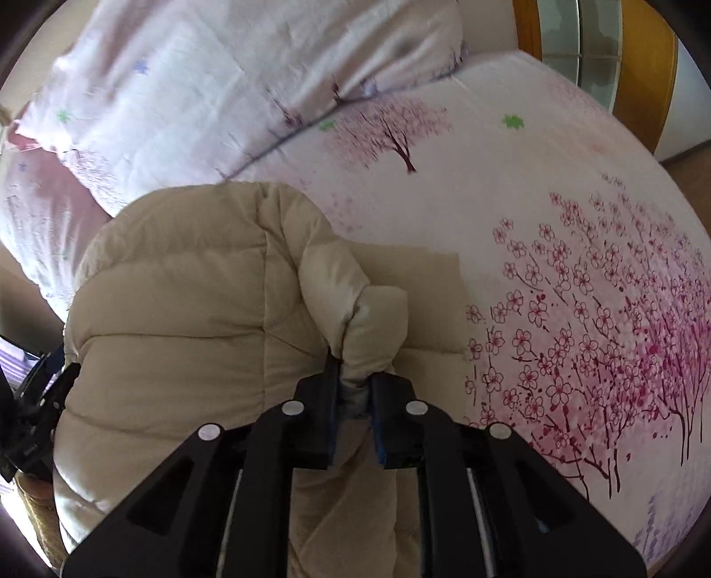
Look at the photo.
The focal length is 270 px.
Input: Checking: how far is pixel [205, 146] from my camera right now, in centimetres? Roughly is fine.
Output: 22 cm from the camera.
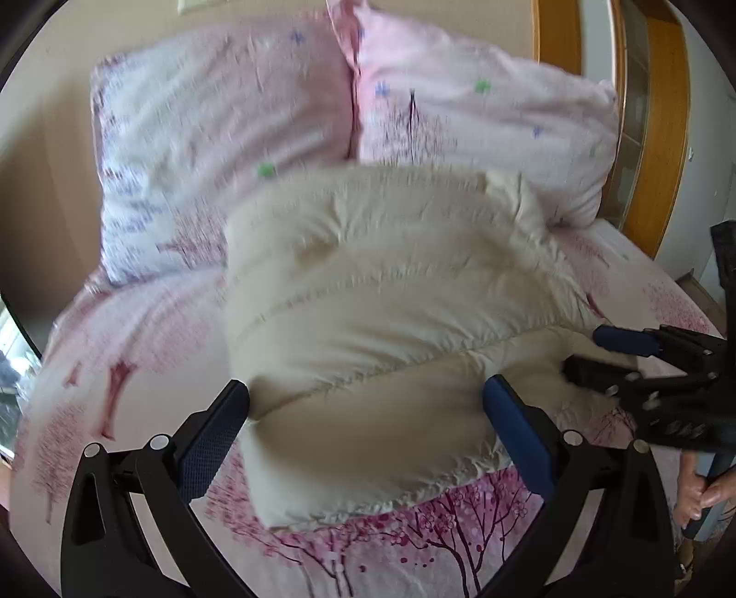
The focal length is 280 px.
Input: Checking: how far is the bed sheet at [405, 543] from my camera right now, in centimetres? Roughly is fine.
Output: 12 cm from the camera.
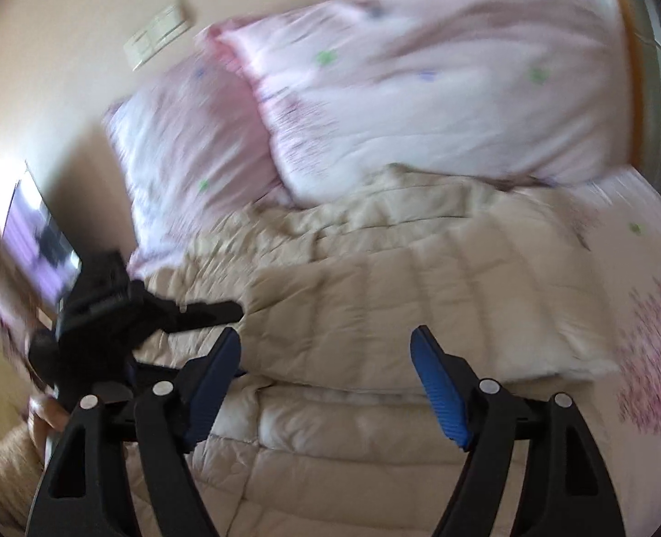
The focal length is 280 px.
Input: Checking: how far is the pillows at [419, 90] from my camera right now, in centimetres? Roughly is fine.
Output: 26 cm from the camera.
